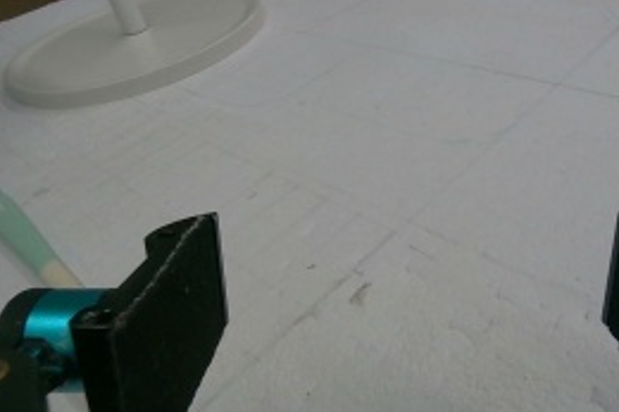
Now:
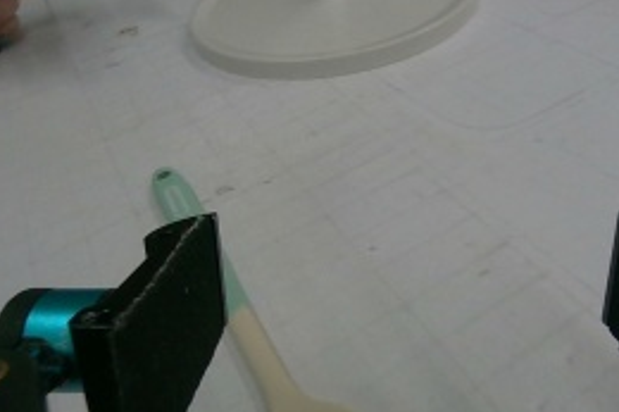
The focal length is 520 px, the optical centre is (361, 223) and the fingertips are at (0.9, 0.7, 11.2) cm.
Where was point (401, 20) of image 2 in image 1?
[195, 41]
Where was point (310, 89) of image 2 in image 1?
[119, 106]
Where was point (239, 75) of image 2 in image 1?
[54, 109]
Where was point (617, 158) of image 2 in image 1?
[359, 103]
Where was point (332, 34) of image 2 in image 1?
[138, 60]
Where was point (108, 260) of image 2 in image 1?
out of view
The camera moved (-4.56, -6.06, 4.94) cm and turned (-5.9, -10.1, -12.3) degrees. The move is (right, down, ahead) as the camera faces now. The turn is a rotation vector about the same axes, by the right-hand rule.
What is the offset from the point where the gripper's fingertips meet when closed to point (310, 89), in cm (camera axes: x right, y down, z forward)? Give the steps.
Same point in image 1: (119, 106)
Lens distortion: small
Without the rotation = (119, 106) rotated by (5.9, 10.1, 12.3) degrees = (251, 19)
Shift in y = 19 − 89 = -70 px
Pixels from centre = 19 − 223 = -204 px
Depth = (focal length × move down − pixels from centre × move ahead) ÷ shift = (520 × (-6.06) − (-204) × 4.94) ÷ (-70) = (-3151.2 − (-1007.76)) ÷ (-70) = -2143.44 ÷ (-70) = 30.6 cm
Right of the camera = (x − centre x) × depth ÷ focal length = (310 − 361) × 30.6 ÷ 520 = -3.0 cm
Down from the camera = (y − centre y) × depth ÷ focal length = (89 − 223) × 30.6 ÷ 520 = -7.9 cm
From the fingertips = (right, down, depth) − fingertips = (-3.0, -7.9, 30.6) − (0.9, 0.7, 11.2) = (-3.9, -8.6, 19.4) cm
Between the fingers? no
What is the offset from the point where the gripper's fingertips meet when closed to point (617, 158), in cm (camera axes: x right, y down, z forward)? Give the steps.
Same point in image 1: (359, 103)
Lens distortion: small
Without the rotation = (359, 103) rotated by (5.9, 10.1, 12.3) degrees = (485, 55)
Shift in x = 485 − 617 = -132 px
Pixels from centre = 485 − 361 = 124 px
Depth = (focal length × move right − pixels from centre × move ahead) ÷ shift = (520 × (-4.56) − 124 × 4.94) ÷ (-132) = (-2371.2 − 612.56) ÷ (-132) = -2983.76 ÷ (-132) = 22.6 cm
Right of the camera = (x − centre x) × depth ÷ focal length = (617 − 361) × 22.6 ÷ 520 = 11.1 cm
Down from the camera = (y − centre y) × depth ÷ focal length = (158 − 223) × 22.6 ÷ 520 = -2.8 cm
From the fingertips = (right, down, depth) − fingertips = (11.1, -2.8, 22.6) − (0.9, 0.7, 11.2) = (10.2, -3.5, 11.4) cm
Between the fingers? no
